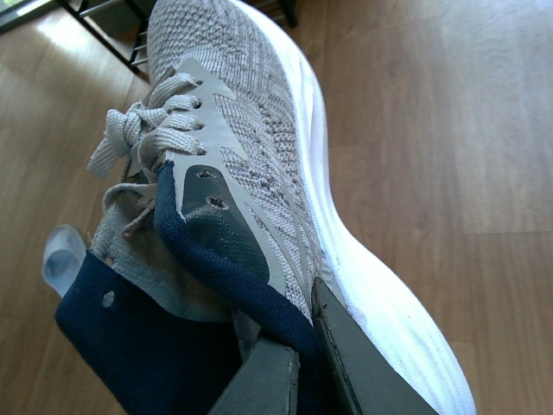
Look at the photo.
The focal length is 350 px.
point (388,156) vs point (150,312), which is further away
Point (388,156) is the more distant one.
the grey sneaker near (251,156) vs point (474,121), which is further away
Point (474,121) is the more distant one.
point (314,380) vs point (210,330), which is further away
Point (210,330) is the more distant one.
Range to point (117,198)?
That's 116 millimeters.
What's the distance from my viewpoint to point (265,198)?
I'd estimate 99 millimeters.
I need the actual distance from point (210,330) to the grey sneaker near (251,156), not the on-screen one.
roughly 57 millimeters
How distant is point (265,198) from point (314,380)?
~49 millimeters
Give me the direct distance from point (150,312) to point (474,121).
I'd say 588 millimeters.
